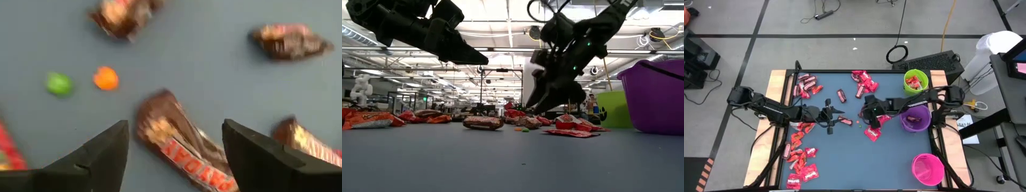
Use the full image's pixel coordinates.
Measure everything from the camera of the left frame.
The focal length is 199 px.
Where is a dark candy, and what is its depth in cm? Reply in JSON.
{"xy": [182, 143], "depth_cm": 13.0}
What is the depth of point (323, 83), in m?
0.24
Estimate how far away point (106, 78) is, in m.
0.14
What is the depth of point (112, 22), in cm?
14.1
